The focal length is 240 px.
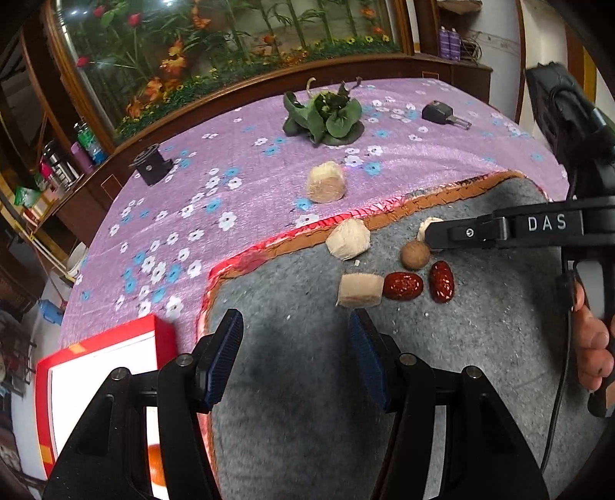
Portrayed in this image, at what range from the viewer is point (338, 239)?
0.546 feet

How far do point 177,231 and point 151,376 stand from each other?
0.234 meters

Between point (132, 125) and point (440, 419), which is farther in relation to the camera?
point (132, 125)

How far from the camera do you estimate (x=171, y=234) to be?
27.1cm

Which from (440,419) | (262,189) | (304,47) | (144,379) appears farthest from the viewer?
(304,47)

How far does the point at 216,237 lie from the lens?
24.4cm

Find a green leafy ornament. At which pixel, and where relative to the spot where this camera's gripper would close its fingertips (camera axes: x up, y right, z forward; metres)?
(323, 115), offset (0.230, 0.041, 0.170)

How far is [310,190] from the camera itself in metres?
0.219

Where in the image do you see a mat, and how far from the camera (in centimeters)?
[288, 307], 16.7 centimeters

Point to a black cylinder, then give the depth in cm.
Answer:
[152, 165], 36.8 cm

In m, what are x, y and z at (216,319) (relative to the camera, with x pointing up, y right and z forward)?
(-0.052, -0.061, 0.171)

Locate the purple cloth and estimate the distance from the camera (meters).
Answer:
(275, 186), 0.270 meters

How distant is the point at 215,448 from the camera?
0.365 feet

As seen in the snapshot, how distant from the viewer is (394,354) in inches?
3.10

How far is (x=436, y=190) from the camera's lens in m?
0.195

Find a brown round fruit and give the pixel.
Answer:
(415, 255)

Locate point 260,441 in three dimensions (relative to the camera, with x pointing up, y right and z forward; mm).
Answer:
(-119, -22, 113)

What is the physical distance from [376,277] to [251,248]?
112mm

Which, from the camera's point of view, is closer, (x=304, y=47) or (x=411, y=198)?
(x=411, y=198)

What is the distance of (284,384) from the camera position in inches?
5.32

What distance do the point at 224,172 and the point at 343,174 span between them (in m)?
0.189

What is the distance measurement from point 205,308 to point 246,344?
0.050 m

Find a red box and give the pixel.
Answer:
(96, 365)
